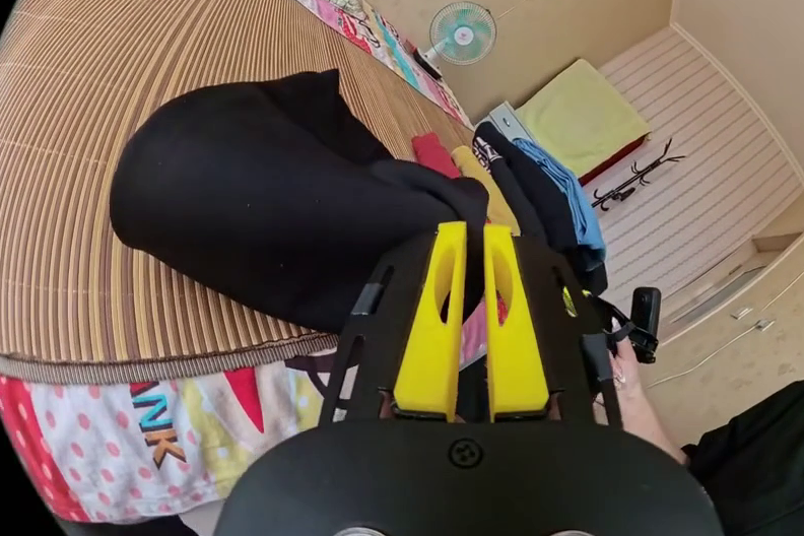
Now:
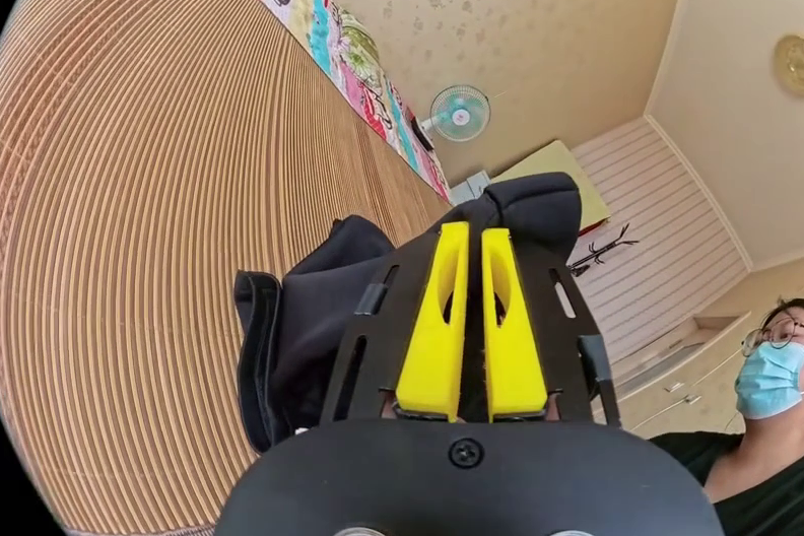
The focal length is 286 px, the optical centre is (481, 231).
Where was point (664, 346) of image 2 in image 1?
[721, 274]
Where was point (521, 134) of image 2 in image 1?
[538, 55]
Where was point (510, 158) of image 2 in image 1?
[533, 84]
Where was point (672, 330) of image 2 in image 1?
[729, 255]
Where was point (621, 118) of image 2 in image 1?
[645, 29]
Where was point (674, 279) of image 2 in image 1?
[727, 198]
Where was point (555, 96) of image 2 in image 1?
[568, 8]
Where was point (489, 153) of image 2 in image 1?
[509, 81]
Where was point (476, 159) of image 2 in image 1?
[496, 91]
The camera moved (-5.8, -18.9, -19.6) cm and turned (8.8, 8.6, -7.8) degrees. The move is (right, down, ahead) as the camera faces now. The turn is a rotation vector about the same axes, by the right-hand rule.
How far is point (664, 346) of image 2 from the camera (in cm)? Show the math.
In image 1: (721, 274)
Lens distortion: too large to triangulate
Depth ≈ 273.5 cm
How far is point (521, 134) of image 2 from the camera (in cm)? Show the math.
In image 1: (538, 55)
Lens distortion: too large to triangulate
Depth ≈ 282.1 cm
